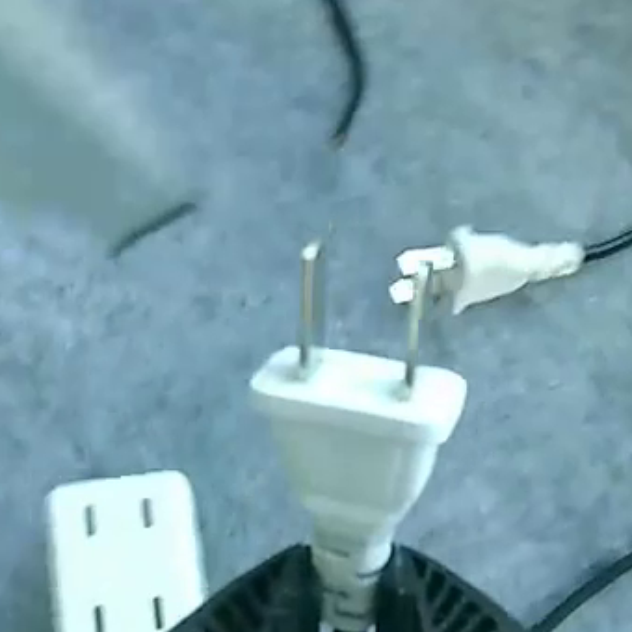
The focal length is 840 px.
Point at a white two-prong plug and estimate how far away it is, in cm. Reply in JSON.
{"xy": [357, 428], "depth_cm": 9.5}
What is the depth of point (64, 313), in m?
0.215
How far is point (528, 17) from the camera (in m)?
0.270
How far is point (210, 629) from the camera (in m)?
0.103
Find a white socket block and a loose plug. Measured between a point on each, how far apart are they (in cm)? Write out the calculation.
White socket block: pixel (125, 577), depth: about 17.6 cm
Loose plug: pixel (491, 266), depth: about 21.8 cm
Gap across the image: about 10.9 cm
Depth gap = 21.8 - 17.6 = 4.2 cm
Total distance = sqrt(gap across the image^2 + depth gap^2) = sqrt(10.9^2 + 4.2^2) = 11.7 cm
